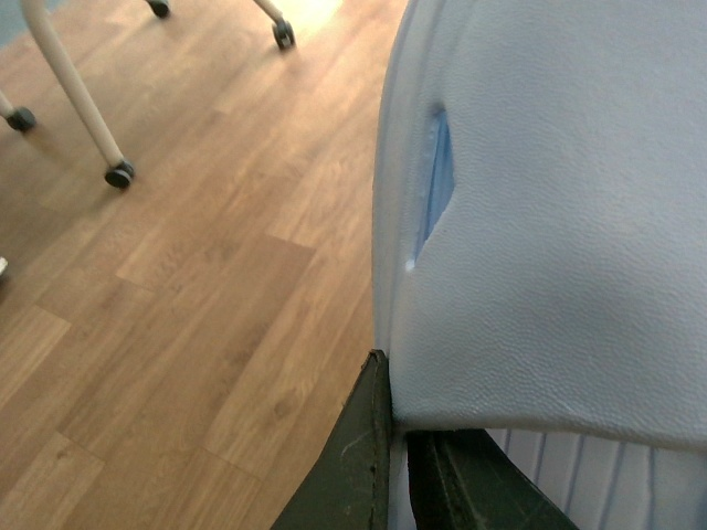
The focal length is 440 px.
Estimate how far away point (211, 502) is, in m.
0.545
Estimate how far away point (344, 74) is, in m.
0.990
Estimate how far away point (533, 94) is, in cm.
6.5
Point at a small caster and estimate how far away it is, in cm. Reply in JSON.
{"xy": [118, 176], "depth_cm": 87.5}
